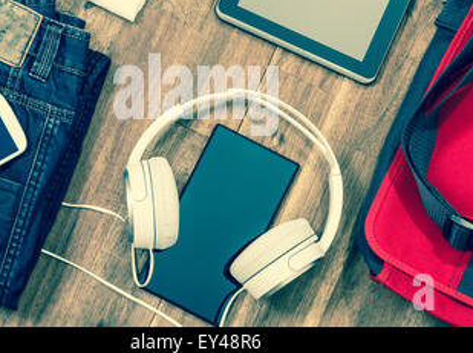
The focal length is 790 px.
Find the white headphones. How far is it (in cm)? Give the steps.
Pixel: (259, 252)
Endpoints: (124, 171), (334, 237)
Apparent size = √((334 - 124)² + (237 - 171)²) = 220 px
Physical size ≈ 19.5 cm
Distance from the camera = focal length × physical size / apparent size = 790 × 19.5 / 220 = 70.0 cm
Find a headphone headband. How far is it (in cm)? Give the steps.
Pixel: (280, 112)
Endpoints: (175, 106), (342, 182)
Apparent size = √((342 - 175)² + (182 - 106)²) = 183 px
Physical size ≈ 16.8 cm
Distance from the camera = focal length × physical size / apparent size = 790 × 16.8 / 183 = 72.5 cm
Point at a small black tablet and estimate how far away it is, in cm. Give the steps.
Pixel: (221, 220)
Endpoints: (179, 306), (256, 142)
Apparent size = √((256 - 179)² + (306 - 142)²) = 181 px
Physical size ≈ 17.4 cm
Distance from the camera = focal length × physical size / apparent size = 790 × 17.4 / 181 = 75.9 cm
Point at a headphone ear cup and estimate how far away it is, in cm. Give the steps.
Pixel: (273, 257)
Endpoints: (242, 284), (309, 225)
Apparent size = √((309 - 242)² + (284 - 225)²) = 89 px
Physical size ≈ 8.0 cm
Distance from the camera = focal length × physical size / apparent size = 790 × 8.0 / 89 = 71.0 cm
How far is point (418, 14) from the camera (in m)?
0.770
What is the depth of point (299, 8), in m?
0.762
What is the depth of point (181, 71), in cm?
78.5
